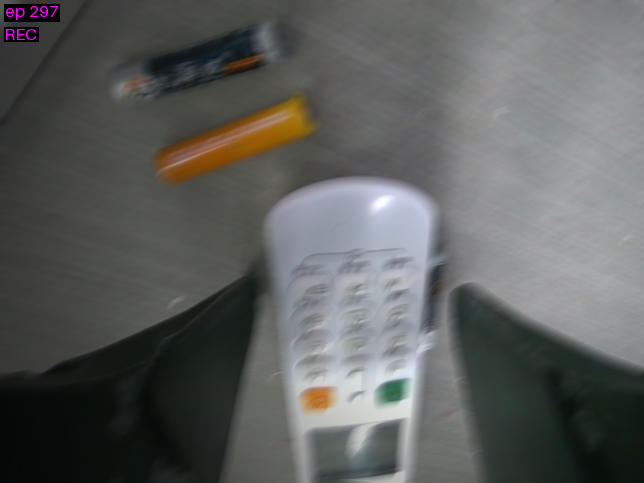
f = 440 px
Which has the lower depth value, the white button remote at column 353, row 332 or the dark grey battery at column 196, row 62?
The closer one is the dark grey battery.
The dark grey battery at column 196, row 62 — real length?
close to 4.2 centimetres
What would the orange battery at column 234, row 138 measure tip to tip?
Approximately 4.3 centimetres.
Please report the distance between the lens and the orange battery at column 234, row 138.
That's 11.6 centimetres.
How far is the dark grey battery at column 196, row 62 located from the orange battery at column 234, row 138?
~2.0 centimetres
